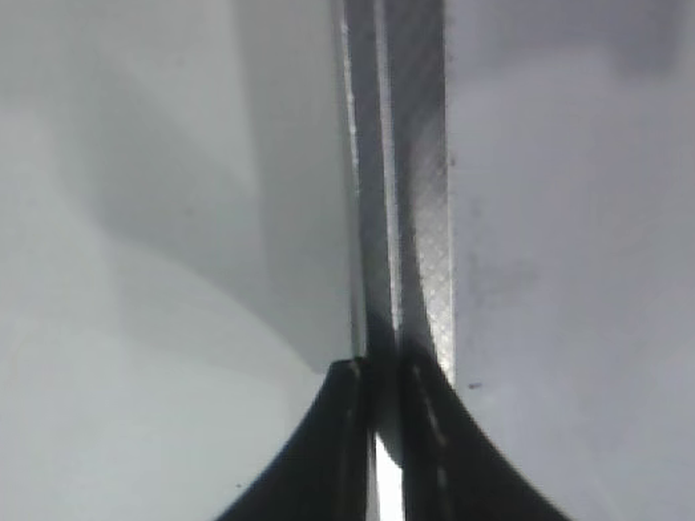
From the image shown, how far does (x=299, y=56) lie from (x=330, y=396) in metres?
0.054

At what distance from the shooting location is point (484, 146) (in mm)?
113

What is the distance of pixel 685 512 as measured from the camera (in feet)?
0.498

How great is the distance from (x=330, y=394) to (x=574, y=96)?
6.5 cm

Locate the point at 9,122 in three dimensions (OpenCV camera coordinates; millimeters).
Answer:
(-56, -23, 110)

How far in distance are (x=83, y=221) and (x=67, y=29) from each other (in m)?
0.032

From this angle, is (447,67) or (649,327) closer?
(447,67)

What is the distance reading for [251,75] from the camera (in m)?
0.108

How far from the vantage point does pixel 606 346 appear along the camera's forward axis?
132 millimetres

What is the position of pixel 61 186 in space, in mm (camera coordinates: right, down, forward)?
(-49, -13, 115)

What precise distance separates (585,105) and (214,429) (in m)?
0.096

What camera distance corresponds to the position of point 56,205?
0.117 m

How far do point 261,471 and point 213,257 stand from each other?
0.050 metres

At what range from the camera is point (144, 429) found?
0.448 feet

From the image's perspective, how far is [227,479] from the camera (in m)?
0.143

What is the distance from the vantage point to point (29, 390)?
13.1 cm

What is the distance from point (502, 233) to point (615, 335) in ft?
0.113

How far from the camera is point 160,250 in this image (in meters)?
0.122

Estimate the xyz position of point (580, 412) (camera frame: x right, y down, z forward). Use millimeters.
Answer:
(49, 32, 138)

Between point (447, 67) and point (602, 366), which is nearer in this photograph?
point (447, 67)

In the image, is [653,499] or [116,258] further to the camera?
[653,499]
